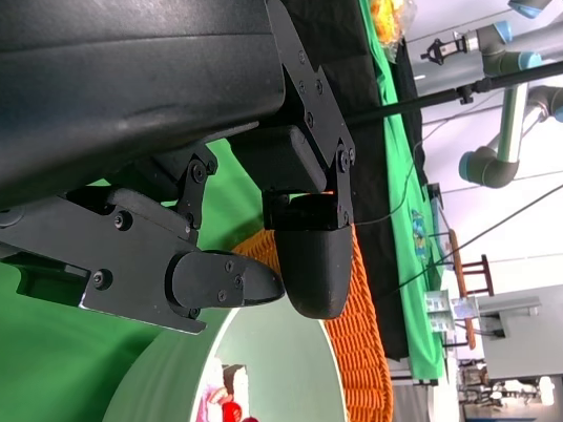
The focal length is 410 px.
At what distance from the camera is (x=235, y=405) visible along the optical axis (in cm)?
25.5

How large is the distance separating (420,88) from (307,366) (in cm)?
147.5

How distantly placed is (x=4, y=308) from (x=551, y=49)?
173.2cm

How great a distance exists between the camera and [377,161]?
3.048ft

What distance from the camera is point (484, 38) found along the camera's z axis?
1.285 metres

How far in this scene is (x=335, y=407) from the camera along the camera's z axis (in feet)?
1.053

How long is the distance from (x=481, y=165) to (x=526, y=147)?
0.527 m

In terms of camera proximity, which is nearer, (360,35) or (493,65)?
(360,35)

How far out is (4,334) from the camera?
0.191 metres

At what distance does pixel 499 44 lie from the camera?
128.1 cm

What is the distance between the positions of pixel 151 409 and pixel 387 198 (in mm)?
830

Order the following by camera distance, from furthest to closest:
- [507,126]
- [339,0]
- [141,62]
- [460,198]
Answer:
[460,198] → [507,126] → [339,0] → [141,62]

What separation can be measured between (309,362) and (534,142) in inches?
72.30

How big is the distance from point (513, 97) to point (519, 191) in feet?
2.410

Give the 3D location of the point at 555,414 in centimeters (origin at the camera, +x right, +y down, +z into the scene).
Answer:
(270.8, 201.2, 388.8)

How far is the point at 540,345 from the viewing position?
124.1cm

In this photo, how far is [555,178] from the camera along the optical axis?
1775 mm

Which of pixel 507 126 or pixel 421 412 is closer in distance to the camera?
pixel 421 412

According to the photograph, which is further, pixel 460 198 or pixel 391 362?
pixel 460 198

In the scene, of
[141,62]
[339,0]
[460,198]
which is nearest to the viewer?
[141,62]

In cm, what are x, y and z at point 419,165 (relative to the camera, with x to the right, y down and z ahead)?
(41.8, -13.8, 123.8)

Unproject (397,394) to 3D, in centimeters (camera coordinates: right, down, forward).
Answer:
(31.9, 50.4, 110.4)

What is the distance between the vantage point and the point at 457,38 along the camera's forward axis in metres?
1.309
